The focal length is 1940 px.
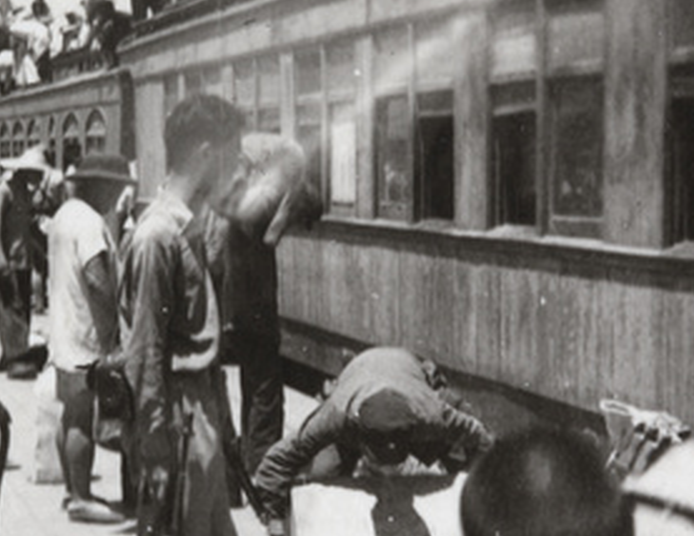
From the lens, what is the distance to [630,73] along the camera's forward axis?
28.3 feet

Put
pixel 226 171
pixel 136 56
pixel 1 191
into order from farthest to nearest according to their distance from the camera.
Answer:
pixel 136 56, pixel 1 191, pixel 226 171

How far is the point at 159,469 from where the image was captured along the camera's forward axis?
5.35m

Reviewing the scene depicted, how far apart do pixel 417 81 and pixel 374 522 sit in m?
5.53

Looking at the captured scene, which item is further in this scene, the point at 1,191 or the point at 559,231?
the point at 1,191

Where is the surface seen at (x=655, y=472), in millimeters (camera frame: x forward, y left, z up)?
(2739, -431, -286)

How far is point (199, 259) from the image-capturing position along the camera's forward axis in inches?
215

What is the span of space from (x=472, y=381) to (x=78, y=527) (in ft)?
9.37

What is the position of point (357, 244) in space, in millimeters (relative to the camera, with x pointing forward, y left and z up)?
(13211, -67, 161)

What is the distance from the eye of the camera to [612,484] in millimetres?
2230

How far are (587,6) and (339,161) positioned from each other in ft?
14.9

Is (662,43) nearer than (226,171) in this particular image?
No

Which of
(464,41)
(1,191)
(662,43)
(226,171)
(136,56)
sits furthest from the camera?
(136,56)

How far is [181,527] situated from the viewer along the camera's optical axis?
536 centimetres

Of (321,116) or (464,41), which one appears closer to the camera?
(464,41)

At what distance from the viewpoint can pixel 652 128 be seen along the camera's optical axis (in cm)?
838

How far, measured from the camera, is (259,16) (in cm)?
1528

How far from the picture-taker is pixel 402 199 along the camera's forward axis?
12277 mm

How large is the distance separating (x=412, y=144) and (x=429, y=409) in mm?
5333

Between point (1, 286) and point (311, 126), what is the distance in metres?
2.87

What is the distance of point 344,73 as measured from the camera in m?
13.2

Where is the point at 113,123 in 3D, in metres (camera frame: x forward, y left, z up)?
(21.78, 2.62, 1.62)

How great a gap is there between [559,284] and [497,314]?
98 centimetres
